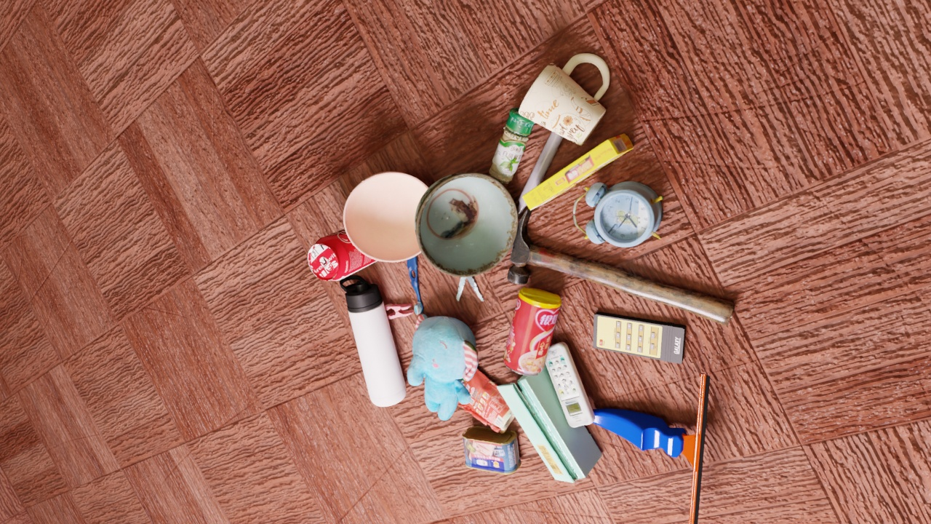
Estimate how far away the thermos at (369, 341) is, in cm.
121.2
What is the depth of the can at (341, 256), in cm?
112.1
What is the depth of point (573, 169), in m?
0.917
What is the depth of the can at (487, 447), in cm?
116.3
